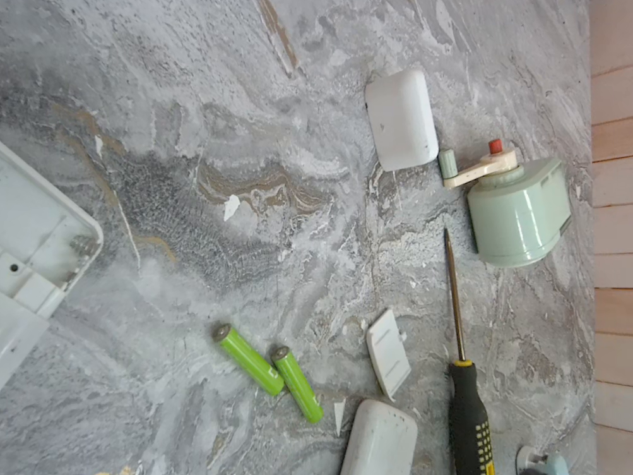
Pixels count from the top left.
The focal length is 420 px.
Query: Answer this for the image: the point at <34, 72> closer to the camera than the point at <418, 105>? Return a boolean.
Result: True
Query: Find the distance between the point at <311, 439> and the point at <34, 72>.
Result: Straight line: 20.6 centimeters.
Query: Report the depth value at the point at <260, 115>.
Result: The camera is 21.7 centimeters from the point at <260, 115>.
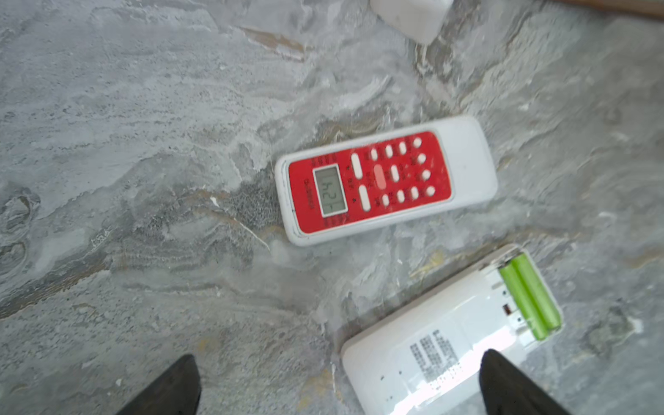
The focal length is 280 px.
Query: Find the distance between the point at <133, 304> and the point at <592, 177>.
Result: Straight line: 30.7 centimeters.
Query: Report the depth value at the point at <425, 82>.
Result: The camera is 19.9 centimeters from the point at <425, 82>.
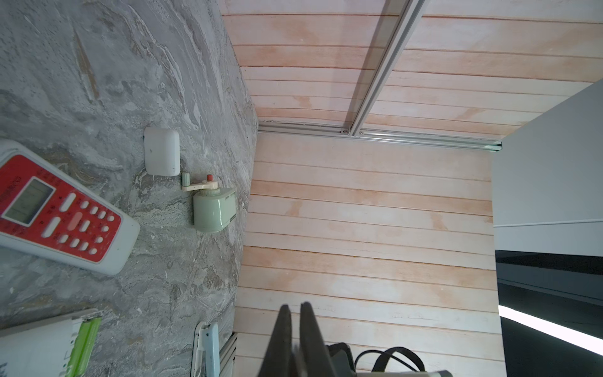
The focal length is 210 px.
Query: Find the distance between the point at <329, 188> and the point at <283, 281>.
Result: Straight line: 37.3 centimeters.
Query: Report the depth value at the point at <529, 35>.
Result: The camera is 46.1 centimeters from the point at <529, 35>.
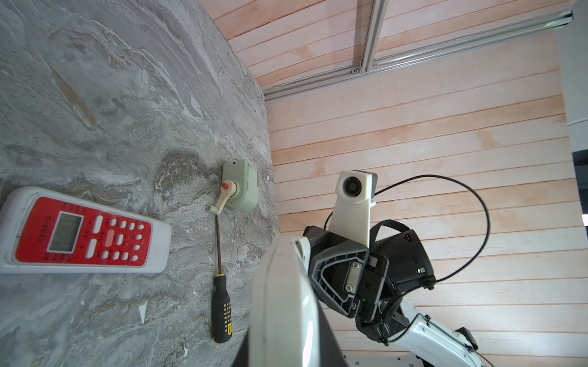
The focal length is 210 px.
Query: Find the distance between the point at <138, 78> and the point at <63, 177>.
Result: Straight line: 14.5 centimeters.
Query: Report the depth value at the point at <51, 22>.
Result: The camera is 17.7 centimeters from the point at <51, 22>.
